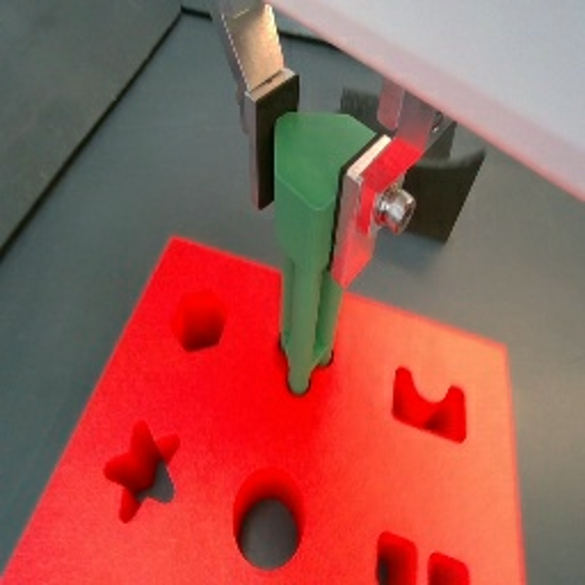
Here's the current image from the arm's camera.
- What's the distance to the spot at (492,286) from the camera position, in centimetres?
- Approximately 30.7 centimetres.
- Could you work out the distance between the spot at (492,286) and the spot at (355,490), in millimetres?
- About 207 millimetres.
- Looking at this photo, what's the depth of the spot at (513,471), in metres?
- Around 0.189 metres.
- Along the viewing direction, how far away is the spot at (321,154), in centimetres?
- About 12.6 centimetres from the camera.
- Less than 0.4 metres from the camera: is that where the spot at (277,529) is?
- yes
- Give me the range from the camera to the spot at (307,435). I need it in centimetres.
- Around 19.2 centimetres.
